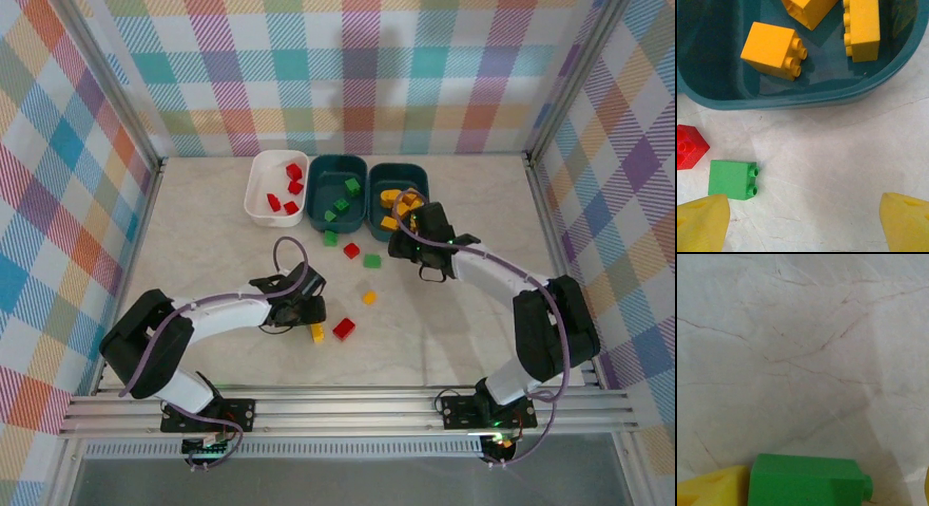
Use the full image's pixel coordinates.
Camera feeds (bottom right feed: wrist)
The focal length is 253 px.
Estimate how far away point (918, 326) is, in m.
0.098
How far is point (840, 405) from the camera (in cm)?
9.7
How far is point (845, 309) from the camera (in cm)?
9.2
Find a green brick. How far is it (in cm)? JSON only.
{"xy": [805, 494], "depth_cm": 8.2}
